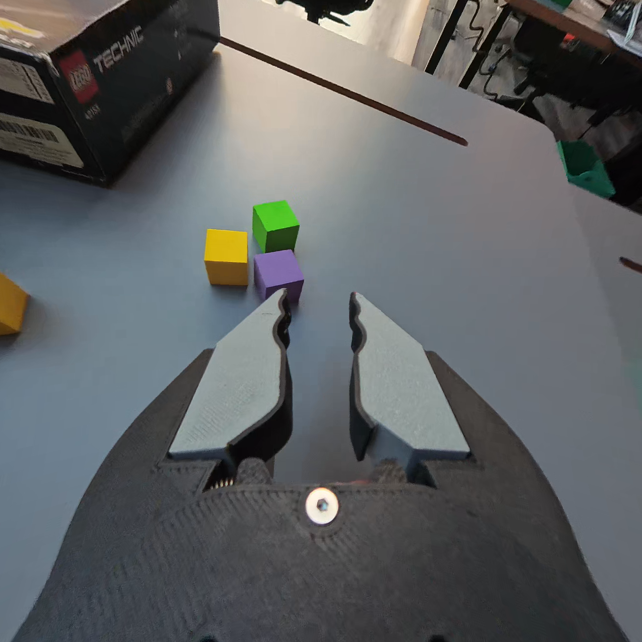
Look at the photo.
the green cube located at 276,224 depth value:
185 mm
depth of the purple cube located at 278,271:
168 mm
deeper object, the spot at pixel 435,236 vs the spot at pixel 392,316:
The spot at pixel 435,236
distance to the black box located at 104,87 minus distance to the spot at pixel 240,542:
124 mm
